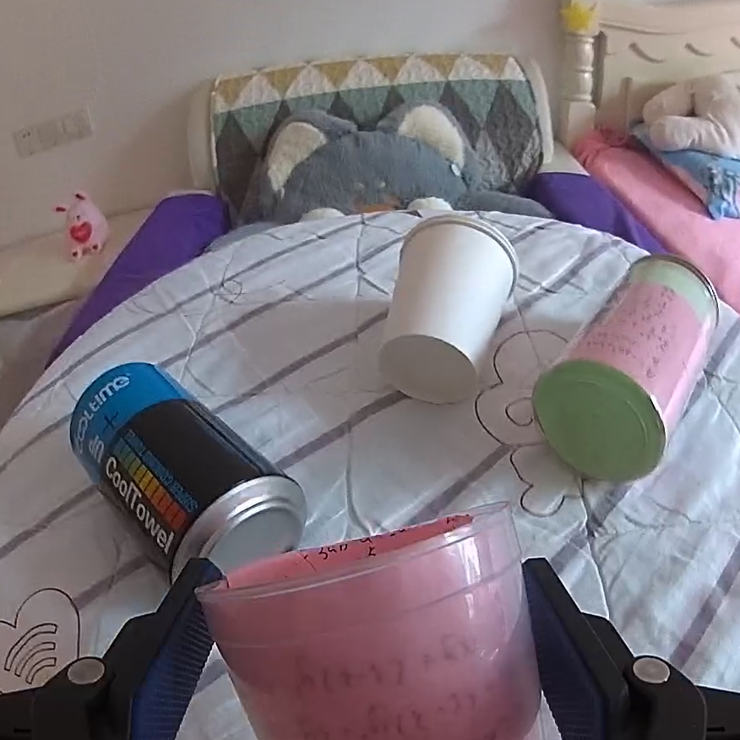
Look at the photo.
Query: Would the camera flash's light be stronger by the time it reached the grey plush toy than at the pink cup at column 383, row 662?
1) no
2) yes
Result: 1
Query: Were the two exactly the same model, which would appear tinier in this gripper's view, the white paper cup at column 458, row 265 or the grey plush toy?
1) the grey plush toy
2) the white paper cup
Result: 1
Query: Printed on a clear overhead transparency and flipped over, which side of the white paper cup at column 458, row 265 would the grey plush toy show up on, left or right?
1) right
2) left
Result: 1
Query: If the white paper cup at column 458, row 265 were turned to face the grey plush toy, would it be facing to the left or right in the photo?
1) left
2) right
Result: 1
